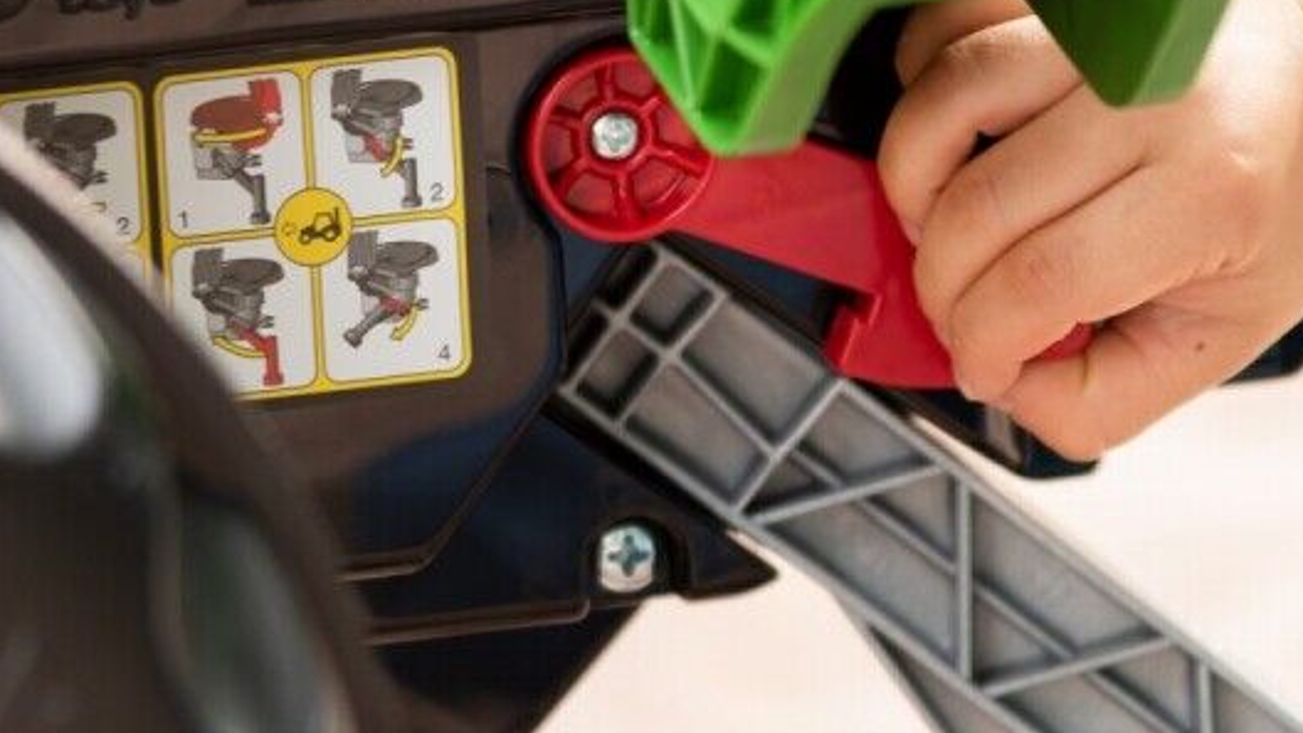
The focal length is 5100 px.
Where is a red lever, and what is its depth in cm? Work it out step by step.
Pixel: (736, 208)
Opposite edges: (539, 99), (1067, 356)
Span in the image = √((1067 - 539)² + (356 - 99)²) = 587 px
Physical span ≈ 9.3 cm
Distance = focal length × physical span / span in the image = 5100 × 9.3 / 587 = 80.8 cm
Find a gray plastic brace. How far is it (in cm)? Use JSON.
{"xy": [1050, 716], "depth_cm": 85.2}
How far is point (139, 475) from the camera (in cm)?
62.7
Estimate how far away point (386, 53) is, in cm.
78.8
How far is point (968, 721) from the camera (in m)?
0.85
